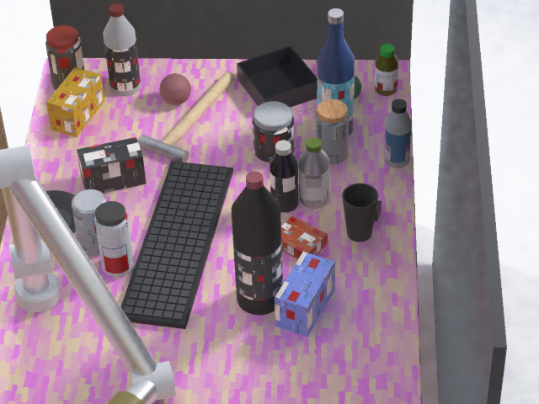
- the cup seen at (360,210) camera distance: 2.88 m
- straight-line distance the cup seen at (360,210) to the bottle seen at (336,66): 0.33 m
- dist the box seen at (75,102) to the spot at pixel (309,252): 0.63 m
- which farther the spot at pixel (24,163) or the bottle seen at (336,66): the bottle seen at (336,66)
- camera range to the box seen at (75,102): 3.16 m
